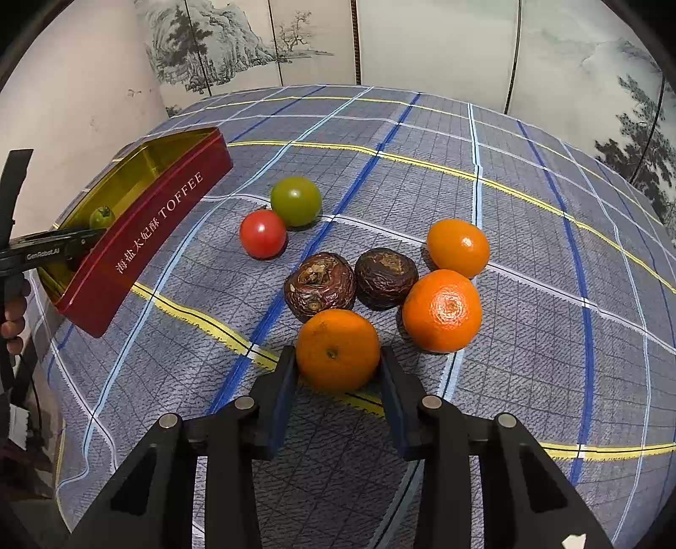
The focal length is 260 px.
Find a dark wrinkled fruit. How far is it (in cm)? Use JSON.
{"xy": [322, 283], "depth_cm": 12.9}
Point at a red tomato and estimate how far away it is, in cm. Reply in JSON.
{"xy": [261, 229], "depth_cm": 15.3}
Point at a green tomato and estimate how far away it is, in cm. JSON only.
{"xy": [294, 197], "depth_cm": 16.2}
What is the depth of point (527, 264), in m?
0.152
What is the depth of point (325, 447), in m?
0.105
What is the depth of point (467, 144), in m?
0.257
